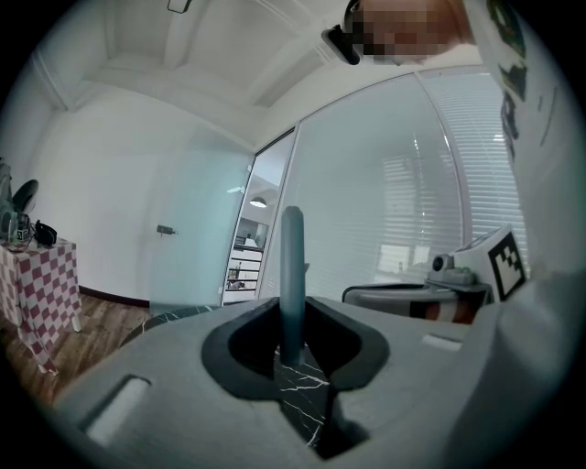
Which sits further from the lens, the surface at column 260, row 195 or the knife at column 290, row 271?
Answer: surface at column 260, row 195
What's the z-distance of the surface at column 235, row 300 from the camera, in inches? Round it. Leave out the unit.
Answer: 88
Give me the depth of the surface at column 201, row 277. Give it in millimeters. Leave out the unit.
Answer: 1575
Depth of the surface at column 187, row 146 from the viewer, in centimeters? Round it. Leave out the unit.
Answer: 133
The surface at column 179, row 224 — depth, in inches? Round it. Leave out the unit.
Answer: 54
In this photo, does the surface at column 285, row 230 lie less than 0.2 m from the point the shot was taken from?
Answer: Yes.
